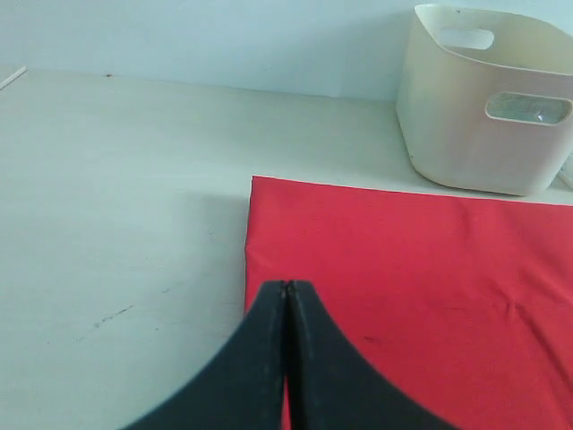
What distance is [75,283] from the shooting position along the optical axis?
0.332 meters

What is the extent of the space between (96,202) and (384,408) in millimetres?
396

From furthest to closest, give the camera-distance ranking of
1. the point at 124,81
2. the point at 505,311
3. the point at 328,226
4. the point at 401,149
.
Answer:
the point at 124,81 > the point at 401,149 > the point at 328,226 > the point at 505,311

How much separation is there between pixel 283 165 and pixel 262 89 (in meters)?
0.202

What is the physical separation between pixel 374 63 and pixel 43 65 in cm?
47.3

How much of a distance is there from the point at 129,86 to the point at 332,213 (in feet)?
1.252

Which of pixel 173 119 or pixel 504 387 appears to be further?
pixel 173 119

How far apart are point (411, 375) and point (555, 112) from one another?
296 millimetres

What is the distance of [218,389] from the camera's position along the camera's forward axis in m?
0.068

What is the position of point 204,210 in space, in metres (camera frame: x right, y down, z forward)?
(-0.076, 0.014, 0.416)

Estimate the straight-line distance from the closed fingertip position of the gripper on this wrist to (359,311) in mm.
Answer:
219

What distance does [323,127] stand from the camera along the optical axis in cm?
57.5

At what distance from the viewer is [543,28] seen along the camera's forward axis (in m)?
0.554

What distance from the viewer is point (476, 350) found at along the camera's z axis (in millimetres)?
307

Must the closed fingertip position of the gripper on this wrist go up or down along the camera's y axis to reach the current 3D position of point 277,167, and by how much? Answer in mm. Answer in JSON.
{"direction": "up", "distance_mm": 63}

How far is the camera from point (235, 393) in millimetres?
67

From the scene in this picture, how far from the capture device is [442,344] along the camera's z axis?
0.309m

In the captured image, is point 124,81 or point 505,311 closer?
point 505,311

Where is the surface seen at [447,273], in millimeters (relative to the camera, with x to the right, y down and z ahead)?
(132, 64, 362)

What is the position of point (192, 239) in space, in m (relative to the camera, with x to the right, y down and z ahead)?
(-0.080, 0.039, 0.382)

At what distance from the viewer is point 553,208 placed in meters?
0.436

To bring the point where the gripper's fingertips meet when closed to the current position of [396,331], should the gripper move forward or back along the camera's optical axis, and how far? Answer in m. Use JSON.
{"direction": "forward", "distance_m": 0.194}

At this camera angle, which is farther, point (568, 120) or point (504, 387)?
point (568, 120)

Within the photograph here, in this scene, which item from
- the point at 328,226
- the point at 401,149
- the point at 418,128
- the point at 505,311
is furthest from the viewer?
the point at 401,149

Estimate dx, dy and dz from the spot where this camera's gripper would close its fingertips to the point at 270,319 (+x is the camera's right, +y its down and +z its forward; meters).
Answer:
(-0.005, -0.006, -0.027)

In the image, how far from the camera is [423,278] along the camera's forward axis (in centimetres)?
35.6

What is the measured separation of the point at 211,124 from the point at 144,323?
30.5 cm
